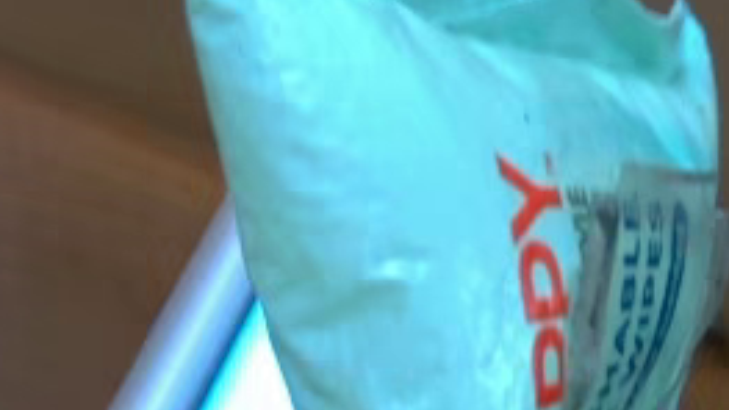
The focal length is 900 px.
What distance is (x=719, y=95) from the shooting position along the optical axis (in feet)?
0.711

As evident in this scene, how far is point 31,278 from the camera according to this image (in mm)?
248

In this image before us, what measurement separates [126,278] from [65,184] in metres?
0.034

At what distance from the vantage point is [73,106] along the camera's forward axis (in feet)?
0.922

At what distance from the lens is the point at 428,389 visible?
2.50 inches

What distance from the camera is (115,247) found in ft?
0.854

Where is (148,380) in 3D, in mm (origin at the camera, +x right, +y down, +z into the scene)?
(-38, 32, 167)

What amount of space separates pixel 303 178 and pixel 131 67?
215 millimetres

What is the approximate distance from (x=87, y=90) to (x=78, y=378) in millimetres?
89

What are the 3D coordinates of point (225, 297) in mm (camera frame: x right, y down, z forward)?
(-25, 17, 171)

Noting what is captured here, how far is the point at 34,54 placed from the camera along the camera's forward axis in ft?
0.894

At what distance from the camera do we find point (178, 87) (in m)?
0.269

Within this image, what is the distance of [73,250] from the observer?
0.256 m

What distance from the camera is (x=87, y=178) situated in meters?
0.271

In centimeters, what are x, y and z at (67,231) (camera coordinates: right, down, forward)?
(-7.9, 0.8, 25.9)
